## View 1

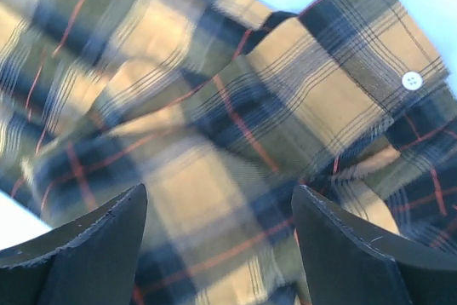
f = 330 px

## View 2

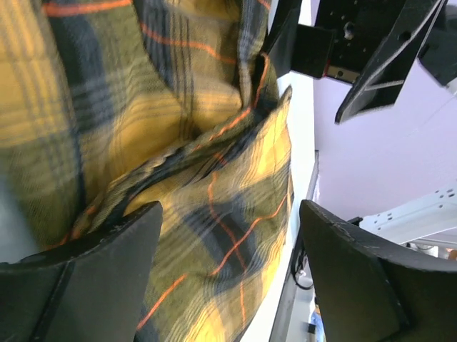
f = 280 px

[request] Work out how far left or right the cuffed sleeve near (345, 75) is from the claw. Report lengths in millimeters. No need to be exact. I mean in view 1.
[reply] right 90
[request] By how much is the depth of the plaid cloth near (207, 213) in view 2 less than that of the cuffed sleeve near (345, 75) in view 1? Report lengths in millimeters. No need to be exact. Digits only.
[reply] 54
